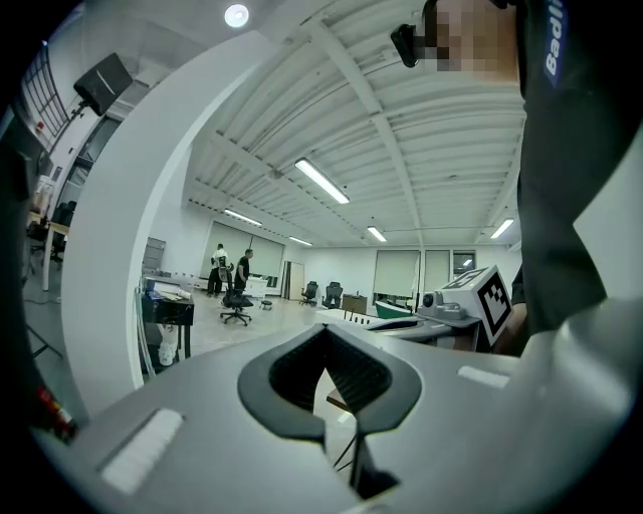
Can you tell if the surface at (205, 254) is more than 6.5 m away from the camera?
A. No
B. Yes
A.
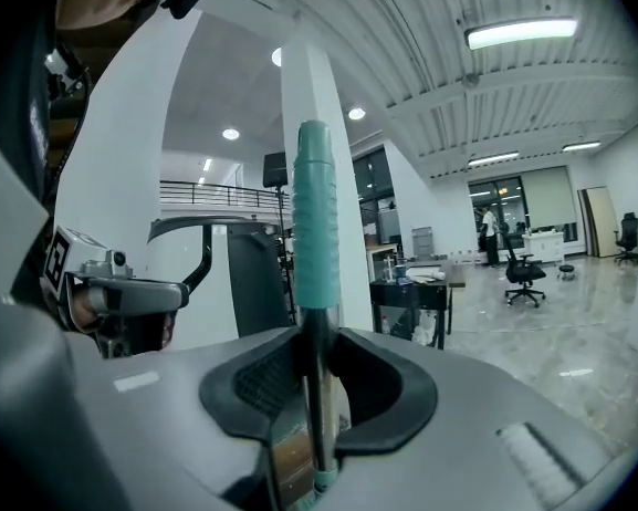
Can you tell if the pole near (313, 345) is more than 0.2 m away from the camera?
A. Yes
B. No
B.
